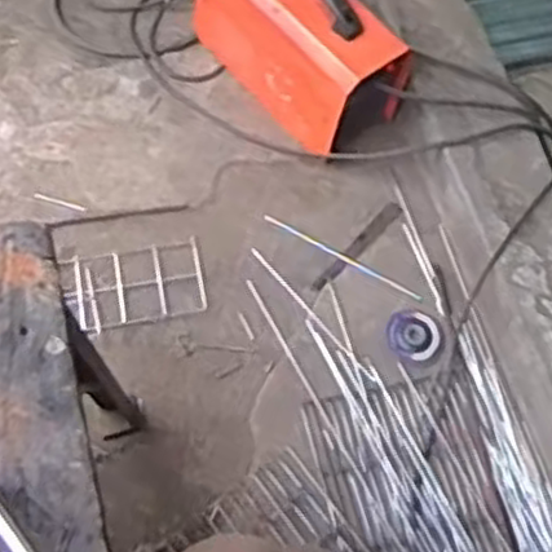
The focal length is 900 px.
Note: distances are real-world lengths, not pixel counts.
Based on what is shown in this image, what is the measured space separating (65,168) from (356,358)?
1.691ft

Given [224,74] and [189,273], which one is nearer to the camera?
[189,273]

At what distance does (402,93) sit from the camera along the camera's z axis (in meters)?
1.35

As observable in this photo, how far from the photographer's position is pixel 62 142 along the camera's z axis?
1.36 meters

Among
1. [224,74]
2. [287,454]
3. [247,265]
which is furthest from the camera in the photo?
[224,74]

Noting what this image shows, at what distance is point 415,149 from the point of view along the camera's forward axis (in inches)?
54.13

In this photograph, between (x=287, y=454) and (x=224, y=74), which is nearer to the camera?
(x=287, y=454)

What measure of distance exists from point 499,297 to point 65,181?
2.125 feet

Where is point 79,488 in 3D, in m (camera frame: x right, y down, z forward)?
(-0.157, 0.166, 0.737)

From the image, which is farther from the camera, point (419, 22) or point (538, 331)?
point (419, 22)

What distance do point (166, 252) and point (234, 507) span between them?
36.4cm

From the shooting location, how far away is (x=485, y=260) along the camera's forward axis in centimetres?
123.3

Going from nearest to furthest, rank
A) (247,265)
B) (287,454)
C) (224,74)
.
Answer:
(287,454), (247,265), (224,74)

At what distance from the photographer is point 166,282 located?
1269 mm

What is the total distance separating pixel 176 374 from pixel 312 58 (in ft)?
1.57

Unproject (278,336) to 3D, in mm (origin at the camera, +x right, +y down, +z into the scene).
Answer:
(3, 80, 1250)

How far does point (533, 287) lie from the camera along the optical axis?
47.22 inches

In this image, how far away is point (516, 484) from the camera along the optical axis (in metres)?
1.18

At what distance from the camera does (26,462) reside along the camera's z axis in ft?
2.44

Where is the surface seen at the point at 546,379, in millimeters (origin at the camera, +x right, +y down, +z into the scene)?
(337, 126, 1163)

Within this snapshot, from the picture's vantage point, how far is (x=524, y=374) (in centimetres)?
119.1

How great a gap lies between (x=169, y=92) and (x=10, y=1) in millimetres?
344

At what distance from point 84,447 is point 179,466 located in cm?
41.8
